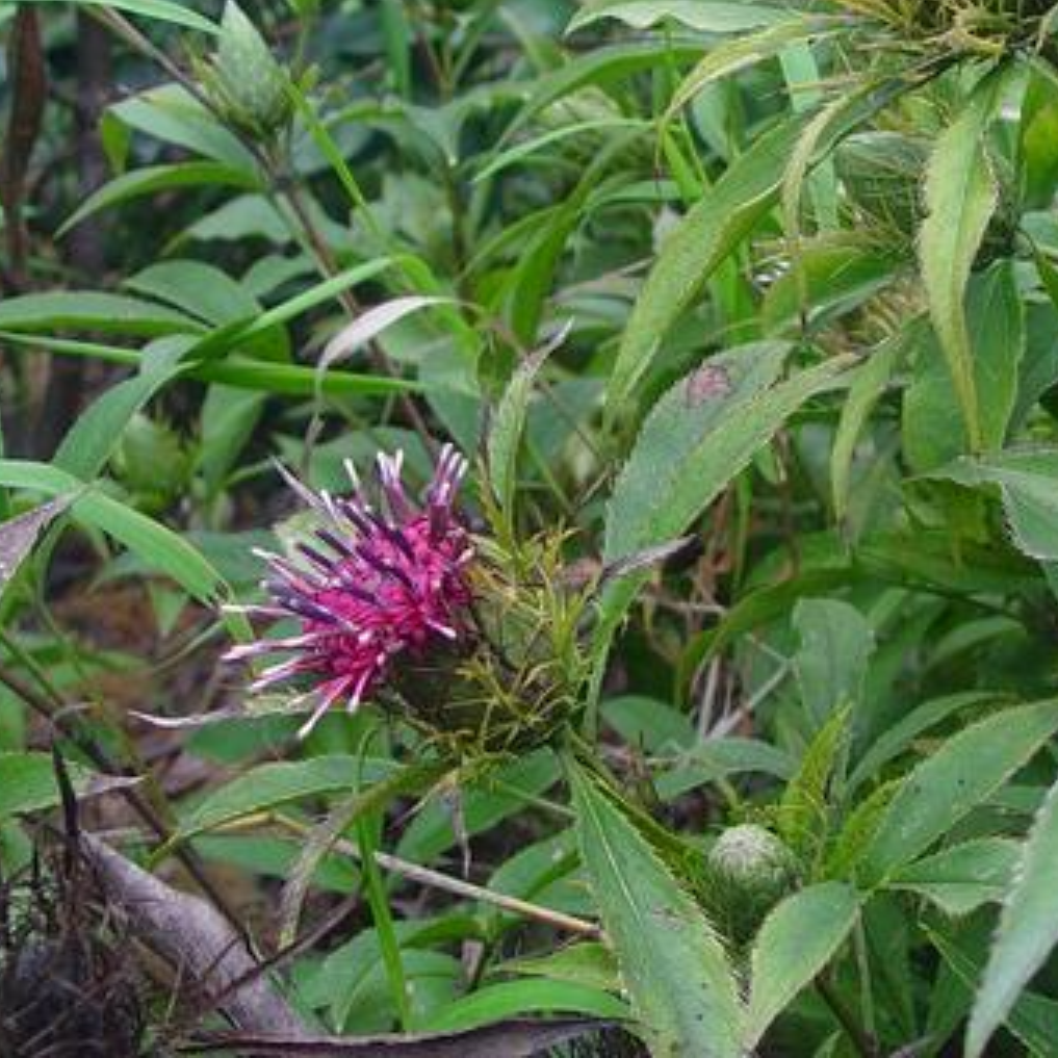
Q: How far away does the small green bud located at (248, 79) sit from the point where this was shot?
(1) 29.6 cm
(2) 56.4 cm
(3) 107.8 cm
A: (2) 56.4 cm
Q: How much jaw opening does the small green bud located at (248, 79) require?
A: 1.2 cm
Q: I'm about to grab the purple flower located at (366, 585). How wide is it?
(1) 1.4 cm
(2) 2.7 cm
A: (2) 2.7 cm
